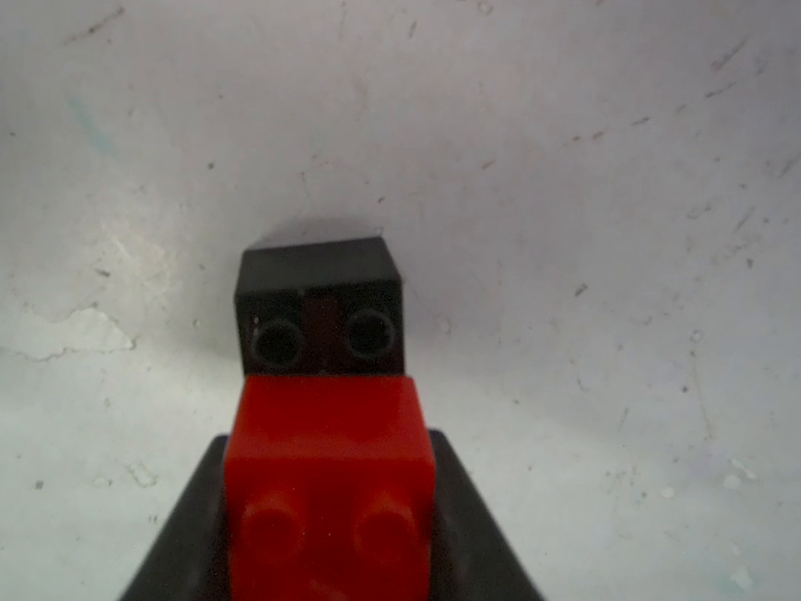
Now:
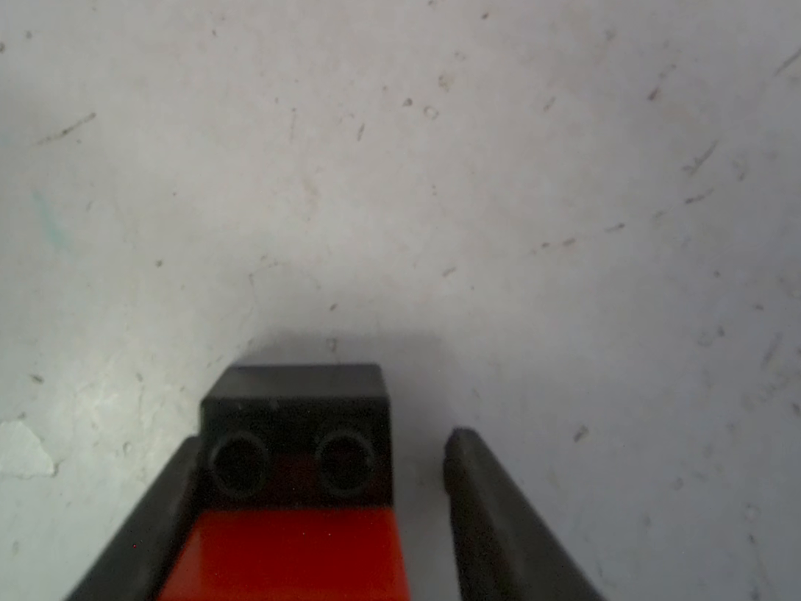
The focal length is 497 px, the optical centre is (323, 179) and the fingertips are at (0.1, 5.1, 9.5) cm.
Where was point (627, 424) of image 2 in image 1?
[618, 281]
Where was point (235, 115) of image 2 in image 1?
[281, 10]
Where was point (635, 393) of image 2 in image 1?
[630, 258]
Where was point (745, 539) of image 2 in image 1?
[688, 354]
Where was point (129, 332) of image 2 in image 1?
[187, 230]
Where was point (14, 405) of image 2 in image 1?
[85, 296]
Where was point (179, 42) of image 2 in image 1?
out of view
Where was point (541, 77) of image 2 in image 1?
out of view
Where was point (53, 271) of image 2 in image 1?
[102, 176]
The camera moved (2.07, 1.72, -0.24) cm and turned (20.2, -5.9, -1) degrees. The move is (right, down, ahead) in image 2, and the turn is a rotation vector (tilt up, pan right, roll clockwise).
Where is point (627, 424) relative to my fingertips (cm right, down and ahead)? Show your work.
Same point in image 1: (618, 281)
Lens distortion: small
With the camera's turn undone = (618, 281) rotated by (-20.2, 5.9, 1) degrees = (745, 512)
Parallax in x = 745 - 627 = 118 px
Pixels from centre = 745 - 323 = 422 px
Depth = (focal length · move right - pixels from centre · move ahead) / parallax = (497 · 2.07 - 422 · (-0.24)) / 118 = (1028.79 - (-101.28)) / 118 = 1130.07 / 118 = 9.6 cm
Right of the camera ≈ 5.9 cm
Down from the camera ≈ 4.4 cm
From the fingertips = (right, down, depth) - fingertips = (5.9, 4.4, 9.6) - (0.1, 5.1, 9.5) = (5.8, -0.7, 0.1) cm
Between the fingers? no
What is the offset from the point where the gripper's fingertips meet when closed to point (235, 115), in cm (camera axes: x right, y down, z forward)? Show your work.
Same point in image 1: (281, 10)
Lens distortion: small
With the camera's turn undone = (281, 10) rotated by (-20.2, 5.9, 1) degrees = (335, 191)
Parallax in x = 335 - 235 = 100 px
Pixels from centre = 335 - 323 = 12 px
Depth = (focal length · move right - pixels from centre · move ahead) / parallax = (497 · 2.07 - 12 · (-0.24)) / 100 = (1028.79 - (-2.88)) / 100 = 1031.67 / 100 = 10.3 cm
Right of the camera = (x - centre x) · depth / focal length = (235 - 323) · 10.3 / 497 = -1.8 cm
Down from the camera = (y - centre y) · depth / focal length = (115 - 179) · 10.3 / 497 = -1.3 cm
From the fingertips = (right, down, depth) - fingertips = (-1.8, -1.3, 10.3) - (0.1, 5.1, 9.5) = (-1.9, -6.4, 0.8) cm
Between the fingers? no
